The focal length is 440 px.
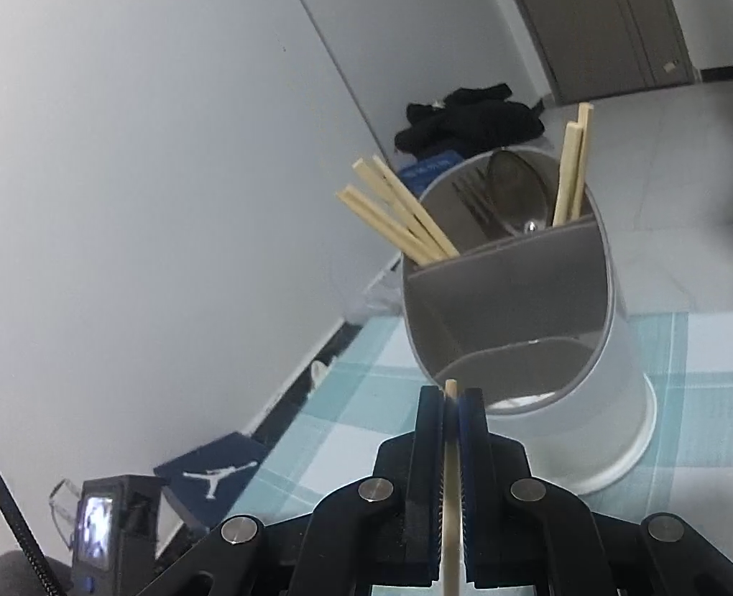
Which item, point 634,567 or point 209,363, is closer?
point 634,567

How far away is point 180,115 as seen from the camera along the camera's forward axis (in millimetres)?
960

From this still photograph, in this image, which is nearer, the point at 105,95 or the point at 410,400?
the point at 410,400

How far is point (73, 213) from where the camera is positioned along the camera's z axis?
0.811 metres

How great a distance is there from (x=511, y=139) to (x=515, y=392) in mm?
1319

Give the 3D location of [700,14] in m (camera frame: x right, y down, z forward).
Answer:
(1.526, -1.397, 1.348)

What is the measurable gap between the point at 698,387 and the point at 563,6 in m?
2.397

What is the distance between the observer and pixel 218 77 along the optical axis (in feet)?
3.332

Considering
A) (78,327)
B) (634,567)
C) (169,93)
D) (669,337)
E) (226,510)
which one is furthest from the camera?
(169,93)

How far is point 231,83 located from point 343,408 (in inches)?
38.42

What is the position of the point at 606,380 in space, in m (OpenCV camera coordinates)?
(0.106, 0.038, 0.175)

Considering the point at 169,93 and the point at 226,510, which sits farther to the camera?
the point at 169,93

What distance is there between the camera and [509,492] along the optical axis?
0.080 metres

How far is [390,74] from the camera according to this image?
143.1 centimetres

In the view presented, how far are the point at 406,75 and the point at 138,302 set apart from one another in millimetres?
1192

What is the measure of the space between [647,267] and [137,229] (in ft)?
3.917

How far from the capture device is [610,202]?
47.00 inches

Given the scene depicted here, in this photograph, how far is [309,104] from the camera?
1209 mm

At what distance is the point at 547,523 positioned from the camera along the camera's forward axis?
69 mm

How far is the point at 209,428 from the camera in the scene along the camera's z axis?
1.023 m

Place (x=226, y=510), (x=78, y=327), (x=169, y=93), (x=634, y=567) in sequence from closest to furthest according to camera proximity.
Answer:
(x=634, y=567) < (x=226, y=510) < (x=78, y=327) < (x=169, y=93)

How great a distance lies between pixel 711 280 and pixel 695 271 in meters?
0.050

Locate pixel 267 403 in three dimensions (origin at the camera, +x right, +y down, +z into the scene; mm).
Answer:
(-266, 274, 1130)
